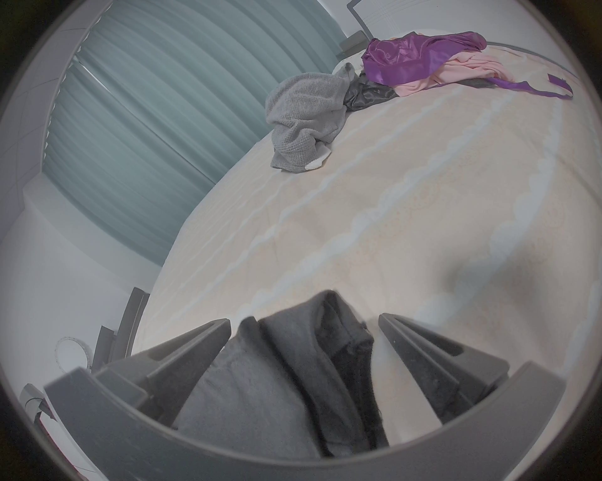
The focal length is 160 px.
(1) Is pixel column 410, row 274 nearer to the point the photo was taken from than pixel column 174, row 229?
Options: Yes | No
Solution: Yes
(2) Work out how far pixel column 189, row 145 is from pixel column 291, row 296.
Options: 1.590m | 2.744m
Solution: 1.590m
(3) Is the distance from the camera to pixel column 291, row 296 smaller than the distance from the camera to pixel column 204, row 264?
Options: No | Yes
Solution: Yes
(4) I want the depth gap: how far behind pixel column 442, row 235 is pixel column 314, row 247?
Options: 0.116m | 0.444m | 0.227m | 0.059m
Solution: 0.059m
(5) Need depth of pixel column 189, row 145 from the camera.
Options: 1.087m | 1.984m
Solution: 1.087m
